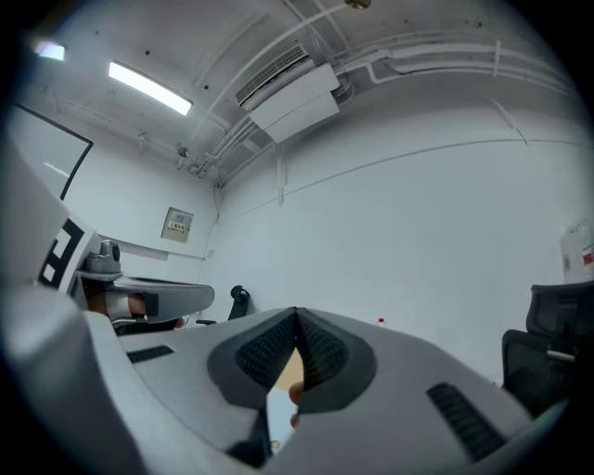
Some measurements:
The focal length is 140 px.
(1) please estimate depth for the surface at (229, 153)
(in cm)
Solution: About 187 cm.
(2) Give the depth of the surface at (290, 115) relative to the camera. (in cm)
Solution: About 120 cm.
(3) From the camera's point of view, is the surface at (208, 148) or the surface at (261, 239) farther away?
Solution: The surface at (208, 148).
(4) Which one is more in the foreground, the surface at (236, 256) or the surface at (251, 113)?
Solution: The surface at (251, 113).
